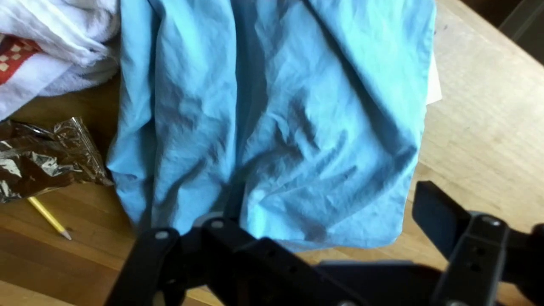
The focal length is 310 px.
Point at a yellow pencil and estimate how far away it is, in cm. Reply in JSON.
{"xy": [32, 200], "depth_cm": 37.6}
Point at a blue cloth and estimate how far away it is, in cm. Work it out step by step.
Pixel: (274, 86)
Endpoints: (120, 102), (423, 128)
Apparent size = √((423 − 120)² + (128 − 102)²) = 304 px
Physical size ≈ 28.4 cm
Distance from the camera = focal length × physical size / apparent size = 310 × 28.4 / 304 = 29.0 cm
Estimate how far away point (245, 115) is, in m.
0.302
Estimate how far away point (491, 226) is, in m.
0.112
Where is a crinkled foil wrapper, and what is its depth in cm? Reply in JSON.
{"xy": [49, 157], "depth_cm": 34.3}
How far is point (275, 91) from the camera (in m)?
0.267
